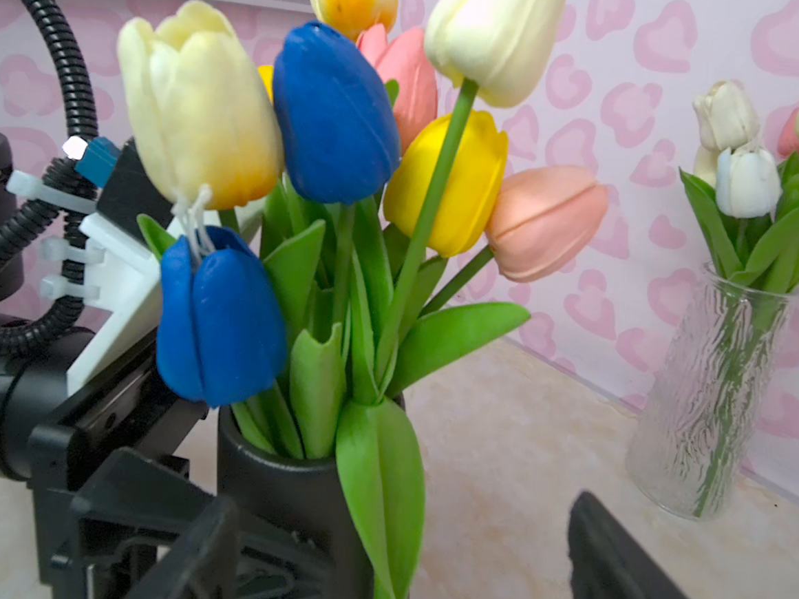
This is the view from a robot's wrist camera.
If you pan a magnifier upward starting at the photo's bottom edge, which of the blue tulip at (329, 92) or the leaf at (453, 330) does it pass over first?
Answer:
the leaf
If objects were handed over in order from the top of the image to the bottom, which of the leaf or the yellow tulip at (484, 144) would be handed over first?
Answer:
the yellow tulip
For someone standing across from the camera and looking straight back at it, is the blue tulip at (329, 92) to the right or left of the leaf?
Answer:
right
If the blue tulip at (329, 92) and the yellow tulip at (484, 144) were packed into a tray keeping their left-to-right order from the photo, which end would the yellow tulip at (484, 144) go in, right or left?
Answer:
right
